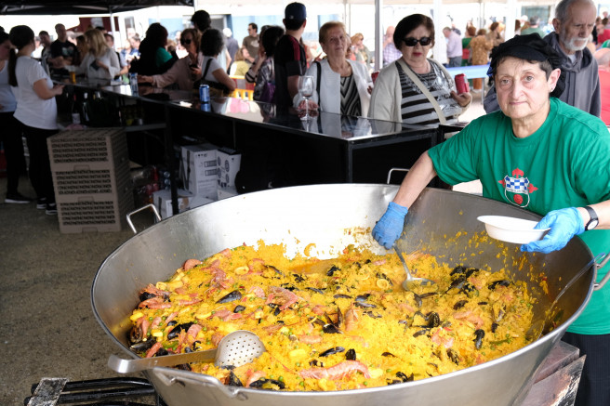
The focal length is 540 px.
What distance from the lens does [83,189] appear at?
506cm

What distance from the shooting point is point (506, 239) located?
135cm

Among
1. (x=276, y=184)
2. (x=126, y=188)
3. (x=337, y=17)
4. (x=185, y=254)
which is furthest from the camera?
(x=337, y=17)

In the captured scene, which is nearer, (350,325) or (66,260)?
(350,325)

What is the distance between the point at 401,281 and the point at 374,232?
0.21 m

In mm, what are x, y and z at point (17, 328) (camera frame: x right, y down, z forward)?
(-1846, 805, 3473)

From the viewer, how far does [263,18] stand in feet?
78.2

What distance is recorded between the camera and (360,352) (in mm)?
1244

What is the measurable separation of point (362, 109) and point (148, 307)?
2902 mm

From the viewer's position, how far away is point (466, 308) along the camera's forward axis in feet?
4.98

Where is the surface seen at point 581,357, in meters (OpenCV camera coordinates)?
(0.73, 0.41, 1.42)

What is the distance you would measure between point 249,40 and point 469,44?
201 inches

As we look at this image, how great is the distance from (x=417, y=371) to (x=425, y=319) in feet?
0.98

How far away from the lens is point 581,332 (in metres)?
1.78

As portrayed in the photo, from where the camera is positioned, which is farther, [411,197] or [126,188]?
[126,188]

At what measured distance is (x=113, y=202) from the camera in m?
5.10

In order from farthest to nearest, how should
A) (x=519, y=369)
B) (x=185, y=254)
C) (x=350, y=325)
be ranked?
(x=185, y=254)
(x=350, y=325)
(x=519, y=369)

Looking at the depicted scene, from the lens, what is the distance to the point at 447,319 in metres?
1.47

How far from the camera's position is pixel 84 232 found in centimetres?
515

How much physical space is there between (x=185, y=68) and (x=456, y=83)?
3649 millimetres

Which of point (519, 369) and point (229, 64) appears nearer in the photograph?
point (519, 369)

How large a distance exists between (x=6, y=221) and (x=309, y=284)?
192 inches

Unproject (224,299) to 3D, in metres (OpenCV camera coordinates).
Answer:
(-0.23, 0.28, 1.57)
